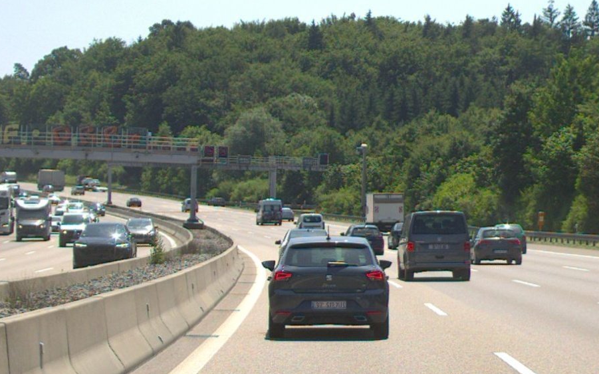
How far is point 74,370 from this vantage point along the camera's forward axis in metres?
19.0

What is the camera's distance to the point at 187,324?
30.5m

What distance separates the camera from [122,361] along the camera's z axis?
72.4 ft

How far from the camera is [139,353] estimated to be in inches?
930

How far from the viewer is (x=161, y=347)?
26.2 metres

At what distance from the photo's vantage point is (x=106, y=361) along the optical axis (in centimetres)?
2098

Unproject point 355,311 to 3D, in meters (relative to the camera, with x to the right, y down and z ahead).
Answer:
(0.73, 1.63, 29.91)

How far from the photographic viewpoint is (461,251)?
62.7 m

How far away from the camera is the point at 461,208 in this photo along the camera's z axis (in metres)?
62.8

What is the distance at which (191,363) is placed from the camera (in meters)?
25.2
